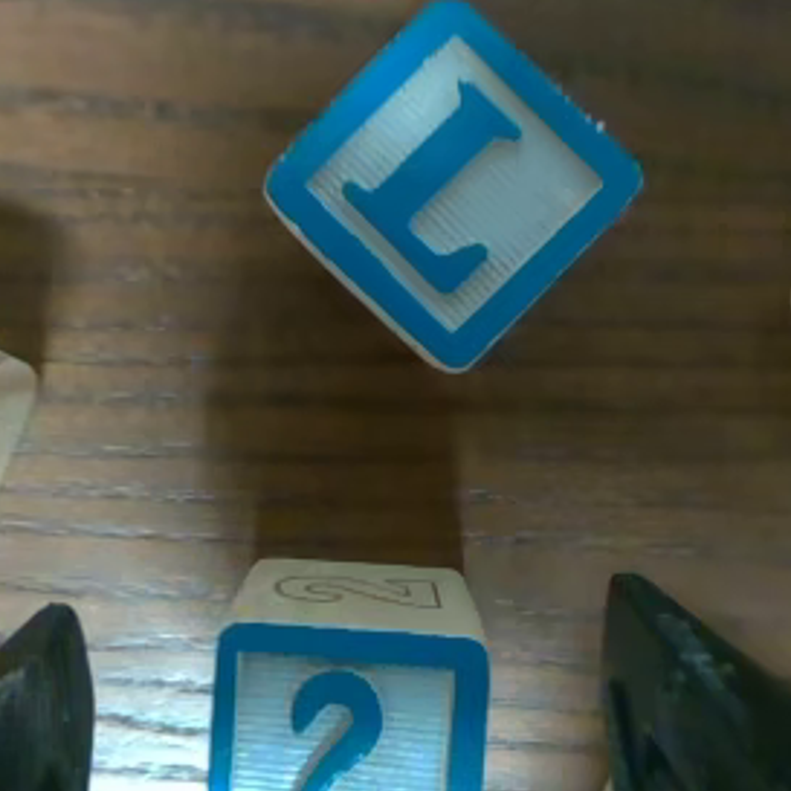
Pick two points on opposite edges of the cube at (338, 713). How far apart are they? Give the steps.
Actual span ~ 2.8 cm
Opposite edges: (215, 707), (485, 721)
Span in the image = sqrt((485 - 215)**2 + (721 - 707)**2) = 270 px
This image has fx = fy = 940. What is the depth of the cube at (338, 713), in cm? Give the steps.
Depth = focal length * actual span / span in the image = 940 * 2.8 / 270 = 9.7 cm
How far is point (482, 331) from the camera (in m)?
0.10
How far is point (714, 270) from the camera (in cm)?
12.8
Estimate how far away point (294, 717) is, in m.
0.10
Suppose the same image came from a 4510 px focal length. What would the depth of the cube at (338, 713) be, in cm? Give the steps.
Depth = focal length * actual span / span in the image = 4510 * 2.8 / 270 = 46.8 cm
